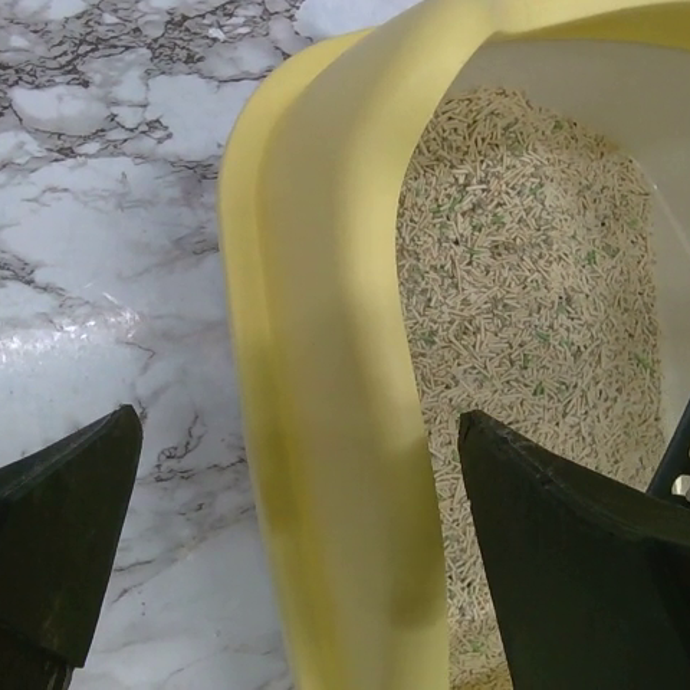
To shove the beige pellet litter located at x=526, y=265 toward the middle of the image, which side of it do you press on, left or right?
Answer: Right
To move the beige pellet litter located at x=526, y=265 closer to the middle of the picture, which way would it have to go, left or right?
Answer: Left
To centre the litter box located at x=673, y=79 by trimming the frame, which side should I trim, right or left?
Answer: Left
